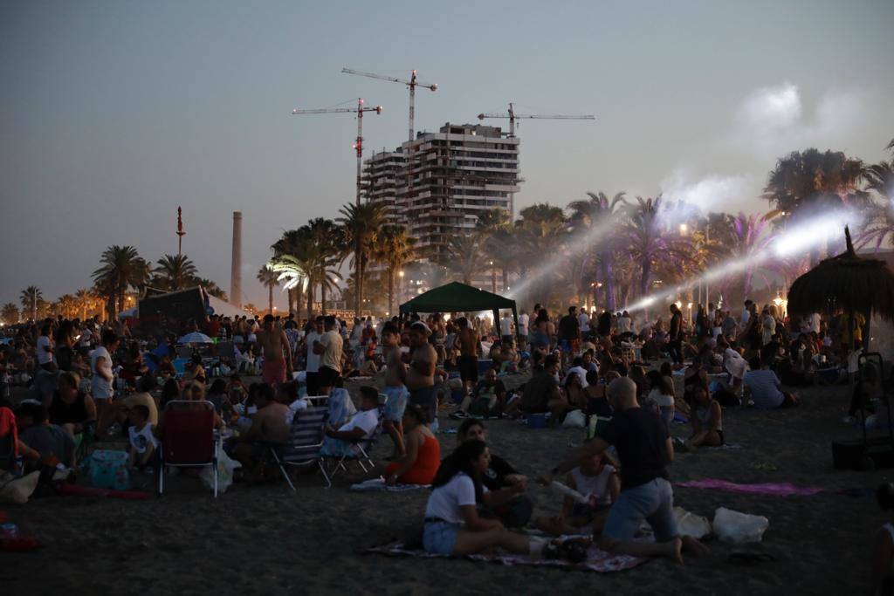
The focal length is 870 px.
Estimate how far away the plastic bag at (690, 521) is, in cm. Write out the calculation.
Opposite edges: (673, 515), (711, 529)
Physical size ~ 31.3 cm
Size in pixels = sqrt((711 - 673)**2 + (529 - 515)**2) = 40 px
Distance from the camera = focal length * physical size / size in pixels = 870 * 31.3 / 40 = 680.8 cm
